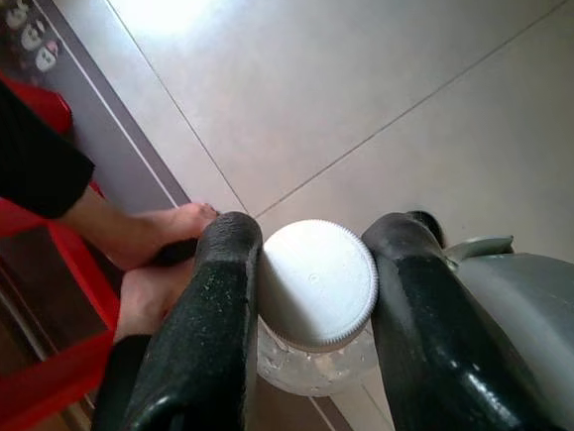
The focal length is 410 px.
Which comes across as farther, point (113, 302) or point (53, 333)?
point (53, 333)

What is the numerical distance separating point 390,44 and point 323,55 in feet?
0.33

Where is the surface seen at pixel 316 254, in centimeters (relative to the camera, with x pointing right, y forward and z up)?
(0.7, 8.9, -0.8)

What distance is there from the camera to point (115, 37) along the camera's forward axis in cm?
70.6

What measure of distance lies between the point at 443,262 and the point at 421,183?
56.5 centimetres

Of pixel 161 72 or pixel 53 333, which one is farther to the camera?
pixel 53 333

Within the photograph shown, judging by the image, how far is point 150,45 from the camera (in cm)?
69.2

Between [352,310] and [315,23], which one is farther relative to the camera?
[315,23]

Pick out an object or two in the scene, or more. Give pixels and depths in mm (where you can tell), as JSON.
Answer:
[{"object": "clear bottle", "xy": [314, 363]}, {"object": "red chair", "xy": [21, 377]}, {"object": "pale floor tiles", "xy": [359, 91], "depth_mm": 617}]

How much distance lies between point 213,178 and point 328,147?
20.3 cm

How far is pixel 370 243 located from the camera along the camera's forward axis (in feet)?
0.30

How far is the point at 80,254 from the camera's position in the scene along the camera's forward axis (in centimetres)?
68.4

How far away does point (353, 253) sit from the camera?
8.7 centimetres

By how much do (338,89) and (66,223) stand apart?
1.478ft

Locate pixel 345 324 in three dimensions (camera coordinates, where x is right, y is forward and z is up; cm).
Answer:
(1.2, 8.0, -2.2)

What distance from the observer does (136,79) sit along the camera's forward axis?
2.337ft

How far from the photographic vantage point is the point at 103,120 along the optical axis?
0.75m

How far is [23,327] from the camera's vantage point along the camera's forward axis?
90.4cm
